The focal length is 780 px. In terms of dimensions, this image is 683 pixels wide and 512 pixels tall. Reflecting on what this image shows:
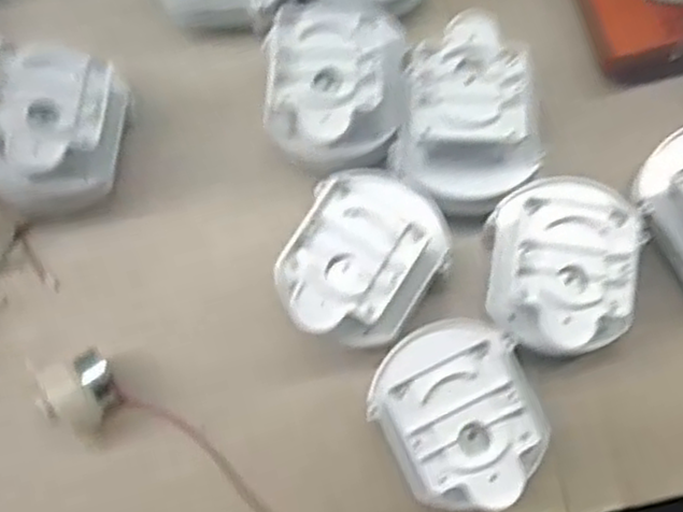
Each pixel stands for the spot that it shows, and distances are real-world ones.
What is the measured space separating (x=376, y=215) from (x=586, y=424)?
0.127 meters

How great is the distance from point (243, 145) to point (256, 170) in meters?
0.013

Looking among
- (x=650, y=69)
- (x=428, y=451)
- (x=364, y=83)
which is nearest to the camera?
(x=428, y=451)

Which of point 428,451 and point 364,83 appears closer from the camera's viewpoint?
point 428,451

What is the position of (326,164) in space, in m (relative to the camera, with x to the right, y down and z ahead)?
(-0.006, -0.039, 0.332)

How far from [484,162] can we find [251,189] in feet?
0.369

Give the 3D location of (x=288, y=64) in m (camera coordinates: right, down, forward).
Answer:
(-0.021, -0.077, 0.316)

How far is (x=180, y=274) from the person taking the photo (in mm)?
368

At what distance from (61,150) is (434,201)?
0.488 ft

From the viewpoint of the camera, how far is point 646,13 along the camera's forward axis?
0.324 meters

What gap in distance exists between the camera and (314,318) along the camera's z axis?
295 millimetres

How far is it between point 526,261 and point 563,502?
107mm

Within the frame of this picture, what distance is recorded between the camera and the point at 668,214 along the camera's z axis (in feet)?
1.012

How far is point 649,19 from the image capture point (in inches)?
12.76

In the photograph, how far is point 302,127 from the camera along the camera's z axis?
31.6 centimetres

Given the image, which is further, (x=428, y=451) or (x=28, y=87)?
(x=28, y=87)

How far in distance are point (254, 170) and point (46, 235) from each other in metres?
0.096

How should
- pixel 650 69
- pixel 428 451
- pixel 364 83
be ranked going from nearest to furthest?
pixel 428 451 → pixel 364 83 → pixel 650 69

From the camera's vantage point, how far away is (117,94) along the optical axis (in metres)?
0.353

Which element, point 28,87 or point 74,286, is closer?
point 28,87

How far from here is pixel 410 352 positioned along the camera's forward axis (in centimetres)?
30.7

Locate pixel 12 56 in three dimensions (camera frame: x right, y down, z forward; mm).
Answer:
(-131, -80, 324)

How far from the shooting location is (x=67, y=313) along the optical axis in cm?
36.0
